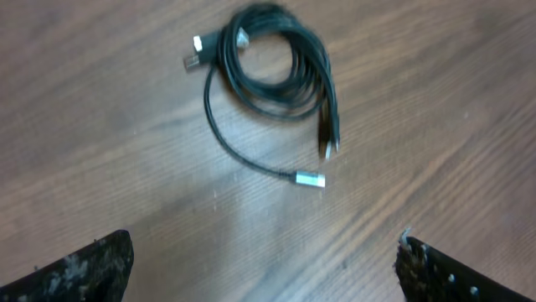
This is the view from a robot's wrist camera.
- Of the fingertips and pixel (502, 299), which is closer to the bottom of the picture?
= Pixel (502, 299)
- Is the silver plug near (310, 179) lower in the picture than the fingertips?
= No
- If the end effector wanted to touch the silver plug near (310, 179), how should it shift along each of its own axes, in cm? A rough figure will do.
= 4 to the right; 6 down; 15 forward
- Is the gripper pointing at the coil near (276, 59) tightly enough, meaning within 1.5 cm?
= No
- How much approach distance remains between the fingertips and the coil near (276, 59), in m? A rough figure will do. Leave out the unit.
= 0.21
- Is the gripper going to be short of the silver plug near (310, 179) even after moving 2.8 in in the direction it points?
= Yes
